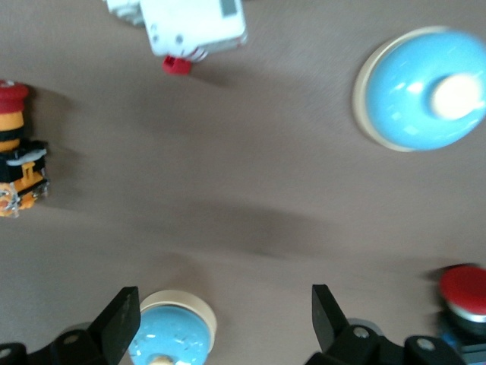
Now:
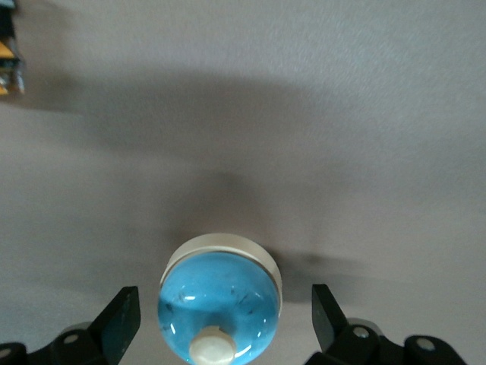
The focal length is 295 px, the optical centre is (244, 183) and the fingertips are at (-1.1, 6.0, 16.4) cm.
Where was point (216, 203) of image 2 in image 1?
[174, 272]
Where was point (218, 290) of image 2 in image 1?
[167, 333]
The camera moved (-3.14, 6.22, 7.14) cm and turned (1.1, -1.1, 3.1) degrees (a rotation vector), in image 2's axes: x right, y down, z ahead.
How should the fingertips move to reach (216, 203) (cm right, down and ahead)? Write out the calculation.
Same point in image 1: (174, 272)
Lens distortion: small
Corrected for the turn = (174, 272) rotated by (-1.1, 1.1, -3.1) degrees = (185, 281)
Shift in y = 281 - 203 = 78 px
Pixels from centre = 281 - 183 = 98 px
Depth = (focal length * move down - pixels from centre * move ahead) / shift = (295 * 6.22 - 98 * 7.14) / 78 = (1834.9 - 699.72) / 78 = 1135.18 / 78 = 14.6 cm
Right of the camera = (x - centre x) * depth / focal length = (216 - 244) * 14.6 / 295 = -1.4 cm
Down from the camera = (y - centre y) * depth / focal length = (203 - 183) * 14.6 / 295 = 1.0 cm
From the fingertips = (right, down, depth) - fingertips = (-1.4, 1.0, 14.6) - (-1.1, 6.0, 16.4) = (-0.3, -5.0, -1.8) cm
Is that point where the fingertips would close? no
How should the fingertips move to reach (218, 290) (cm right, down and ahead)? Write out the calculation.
Same point in image 1: (167, 333)
Lens distortion: small
Corrected for the turn = (167, 333) rotated by (-1.1, 1.1, -3.1) degrees = (181, 343)
Shift in y = 343 - 290 = 53 px
Pixels from centre = 343 - 183 = 160 px
Depth = (focal length * move down - pixels from centre * move ahead) / shift = (295 * 6.22 - 160 * 7.14) / 53 = (1834.9 - 1142.4) / 53 = 692.5 / 53 = 13.1 cm
Right of the camera = (x - centre x) * depth / focal length = (218 - 244) * 13.1 / 295 = -1.2 cm
Down from the camera = (y - centre y) * depth / focal length = (290 - 183) * 13.1 / 295 = 4.8 cm
From the fingertips = (right, down, depth) - fingertips = (-1.2, 4.8, 13.1) - (-1.1, 6.0, 16.4) = (-0.1, -1.2, -3.3) cm
Is that point where the fingertips would close? maybe
